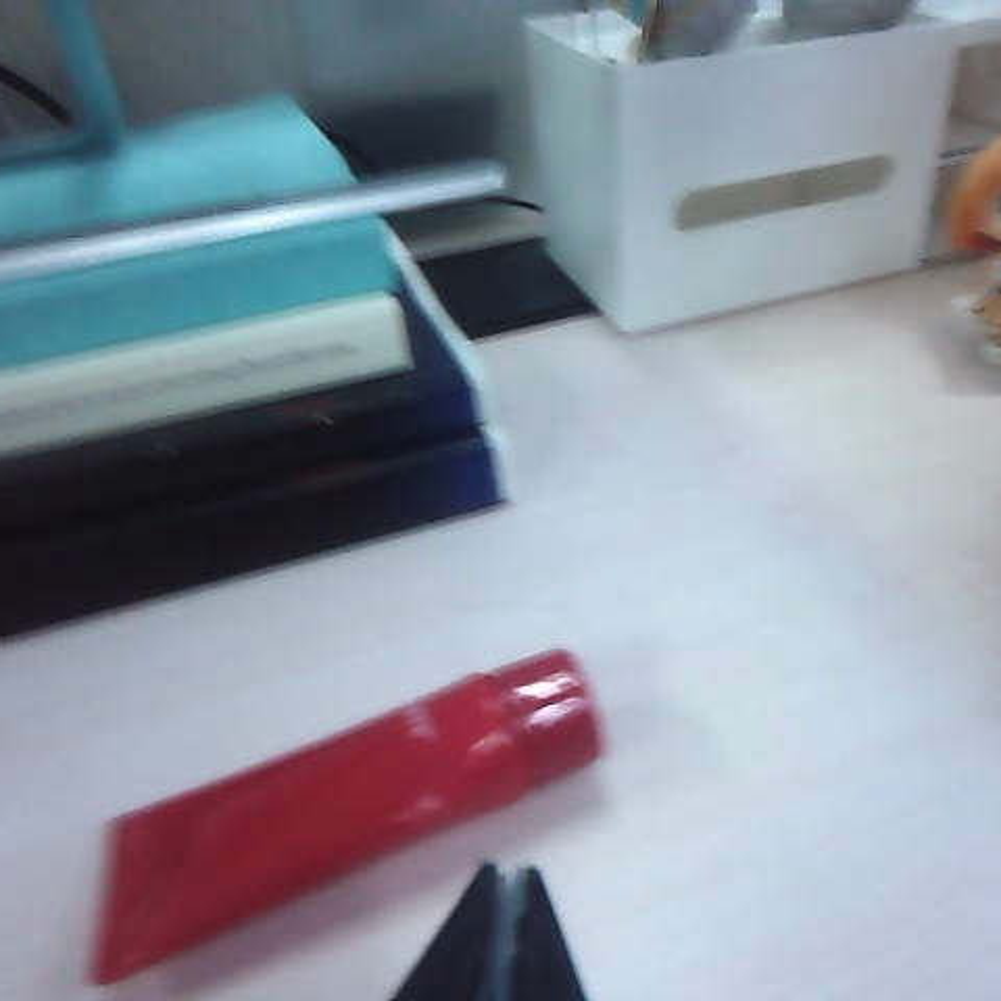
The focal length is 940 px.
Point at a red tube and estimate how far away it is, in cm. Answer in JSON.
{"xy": [343, 799], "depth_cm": 22.5}
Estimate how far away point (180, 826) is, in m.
0.22
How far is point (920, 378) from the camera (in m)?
0.42
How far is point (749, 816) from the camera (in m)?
0.25
